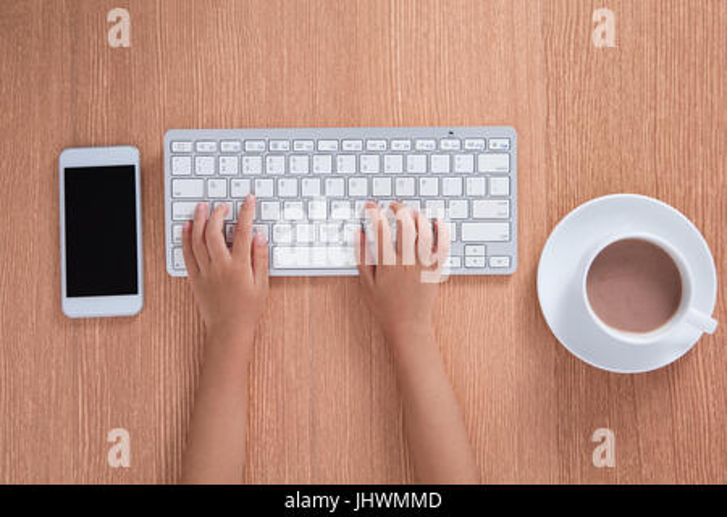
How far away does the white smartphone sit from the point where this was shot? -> Roughly 24.0 inches.
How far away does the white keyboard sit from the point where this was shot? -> Roughly 23.8 inches.
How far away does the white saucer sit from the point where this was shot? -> Roughly 23.5 inches.
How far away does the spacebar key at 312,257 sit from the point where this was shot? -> Roughly 23.8 inches.
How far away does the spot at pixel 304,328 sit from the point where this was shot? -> Roughly 24.2 inches.
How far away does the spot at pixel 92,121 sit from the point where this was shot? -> Roughly 24.2 inches.
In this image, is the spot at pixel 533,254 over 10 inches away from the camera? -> yes
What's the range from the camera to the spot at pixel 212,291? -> Around 23.9 inches.
